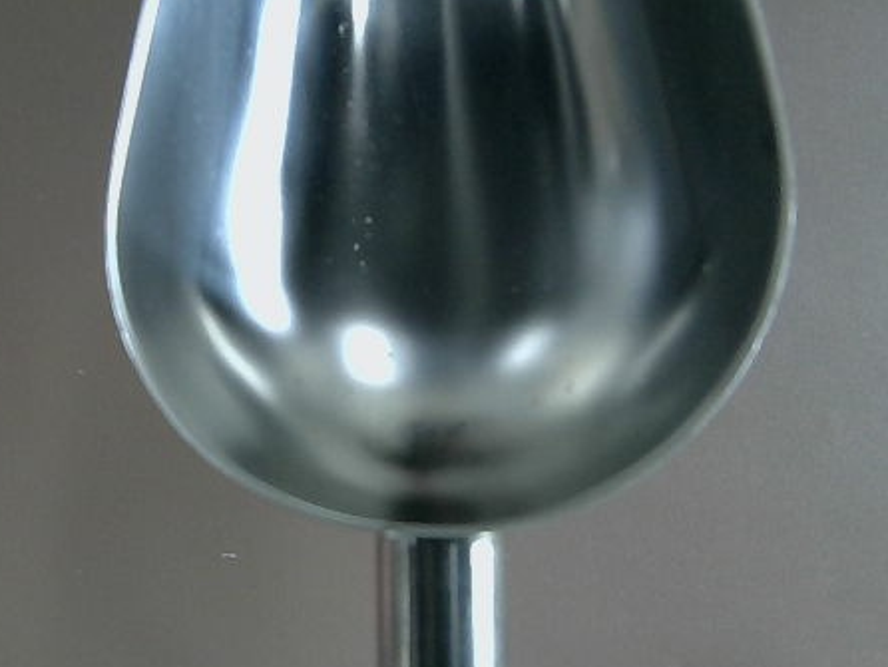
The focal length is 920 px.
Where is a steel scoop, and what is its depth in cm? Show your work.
Location: (452, 222)
Edge pixels: (136, 362), (745, 362)
Apparent size = 745 - 136 = 609 px
True size ≈ 8.5 cm
Depth = focal length × true size / apparent size = 920 × 8.5 / 609 = 12.8 cm
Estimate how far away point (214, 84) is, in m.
0.136
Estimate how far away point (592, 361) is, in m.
0.127
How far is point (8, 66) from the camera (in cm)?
33.5
